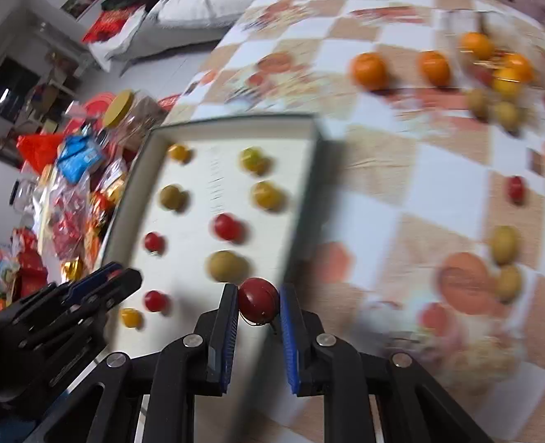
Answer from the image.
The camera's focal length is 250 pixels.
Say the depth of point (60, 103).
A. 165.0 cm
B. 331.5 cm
B
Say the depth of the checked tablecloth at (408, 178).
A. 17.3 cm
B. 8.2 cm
A
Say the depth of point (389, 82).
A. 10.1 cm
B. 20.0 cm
B
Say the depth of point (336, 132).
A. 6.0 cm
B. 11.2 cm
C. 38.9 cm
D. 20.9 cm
D
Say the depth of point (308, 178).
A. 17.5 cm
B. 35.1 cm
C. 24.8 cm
A
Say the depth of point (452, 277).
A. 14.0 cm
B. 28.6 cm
A
